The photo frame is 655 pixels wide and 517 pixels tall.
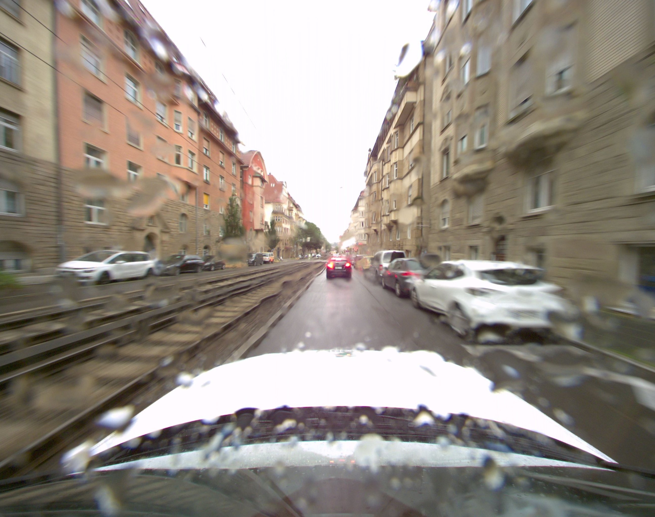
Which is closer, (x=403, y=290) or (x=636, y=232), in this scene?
(x=636, y=232)

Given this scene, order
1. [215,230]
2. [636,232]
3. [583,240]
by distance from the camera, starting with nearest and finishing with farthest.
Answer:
1. [636,232]
2. [583,240]
3. [215,230]

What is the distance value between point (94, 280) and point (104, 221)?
8.34 metres

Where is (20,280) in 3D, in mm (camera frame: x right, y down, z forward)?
(-12194, 894, 9595)

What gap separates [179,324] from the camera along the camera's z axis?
5.78 m

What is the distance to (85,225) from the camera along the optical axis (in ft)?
51.6

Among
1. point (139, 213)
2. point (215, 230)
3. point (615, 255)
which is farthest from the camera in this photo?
point (215, 230)

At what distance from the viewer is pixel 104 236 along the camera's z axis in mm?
17014

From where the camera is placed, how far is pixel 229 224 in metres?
29.2

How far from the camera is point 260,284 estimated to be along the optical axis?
480 inches

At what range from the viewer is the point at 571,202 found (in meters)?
7.19

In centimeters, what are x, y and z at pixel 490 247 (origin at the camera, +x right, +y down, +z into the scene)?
(712, -42, 1099)

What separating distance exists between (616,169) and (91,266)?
19.3 metres

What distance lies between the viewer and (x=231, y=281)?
593 inches

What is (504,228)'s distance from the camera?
992 cm

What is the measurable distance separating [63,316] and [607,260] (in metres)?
13.7

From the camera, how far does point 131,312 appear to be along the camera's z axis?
635cm

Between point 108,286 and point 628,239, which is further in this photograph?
point 108,286

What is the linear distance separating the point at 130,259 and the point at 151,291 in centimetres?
539

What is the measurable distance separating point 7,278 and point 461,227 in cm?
1998

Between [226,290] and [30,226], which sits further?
[30,226]

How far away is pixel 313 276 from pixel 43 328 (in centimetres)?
1395

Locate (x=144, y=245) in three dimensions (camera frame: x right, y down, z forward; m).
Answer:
(-15.72, -0.98, 20.56)
